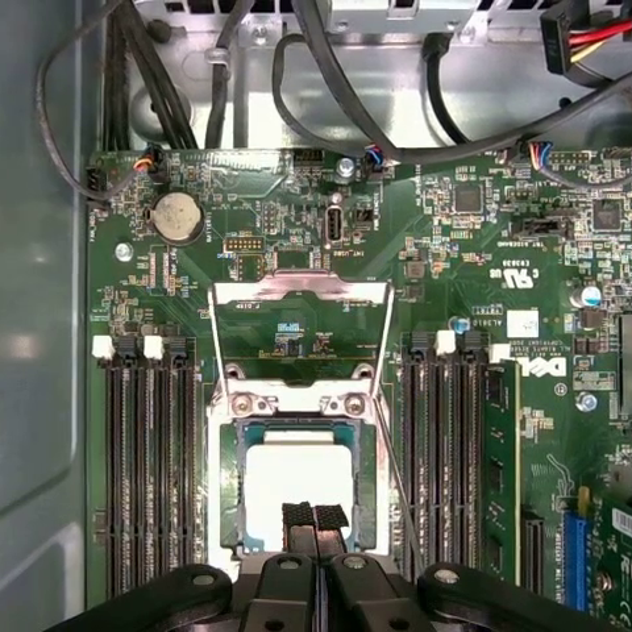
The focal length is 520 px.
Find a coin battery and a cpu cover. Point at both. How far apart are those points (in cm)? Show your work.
Coin battery: at (178, 216), depth ≈ 21.7 cm
Cpu cover: at (299, 279), depth ≈ 21.9 cm
Offset in the image plane ≈ 5.7 cm
Depth offset = 21.9 - 21.7 = 0.2 cm
Distance = √(offset in the image plane² + depth offset²) = √(5.7² + 0.2²) = 5.7 cm
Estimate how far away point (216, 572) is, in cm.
10.6
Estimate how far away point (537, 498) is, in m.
0.217
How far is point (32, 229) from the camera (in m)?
0.184
